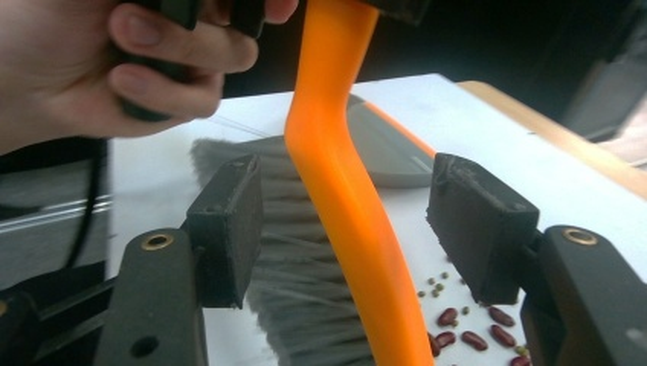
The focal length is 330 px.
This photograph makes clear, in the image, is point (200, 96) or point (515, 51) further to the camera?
point (515, 51)

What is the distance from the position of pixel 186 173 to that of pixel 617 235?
414 mm

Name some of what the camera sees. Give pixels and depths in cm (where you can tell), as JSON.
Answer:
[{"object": "bristles", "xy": [296, 298]}, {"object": "beans", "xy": [447, 317], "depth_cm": 22.7}]

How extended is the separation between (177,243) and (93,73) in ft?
0.446

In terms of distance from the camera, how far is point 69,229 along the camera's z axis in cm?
112.5

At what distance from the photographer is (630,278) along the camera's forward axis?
0.057 metres

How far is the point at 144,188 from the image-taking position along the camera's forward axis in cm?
31.3

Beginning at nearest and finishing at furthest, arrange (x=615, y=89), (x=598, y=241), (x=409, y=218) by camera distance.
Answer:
(x=598, y=241), (x=409, y=218), (x=615, y=89)

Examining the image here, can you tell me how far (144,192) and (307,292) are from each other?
0.602ft

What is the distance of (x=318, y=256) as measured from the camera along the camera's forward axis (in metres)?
0.264

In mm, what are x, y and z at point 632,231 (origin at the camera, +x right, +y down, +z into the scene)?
(292, 46, 311)

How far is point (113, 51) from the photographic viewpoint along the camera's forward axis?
0.154m

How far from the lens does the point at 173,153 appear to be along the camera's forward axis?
35.6cm

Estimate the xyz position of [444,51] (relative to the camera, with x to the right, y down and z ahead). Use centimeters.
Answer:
(41.1, -44.4, 111.4)

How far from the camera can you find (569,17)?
3.708ft

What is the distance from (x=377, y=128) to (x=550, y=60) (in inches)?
46.46

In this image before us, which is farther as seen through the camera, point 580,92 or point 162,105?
point 580,92

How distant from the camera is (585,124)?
1404mm
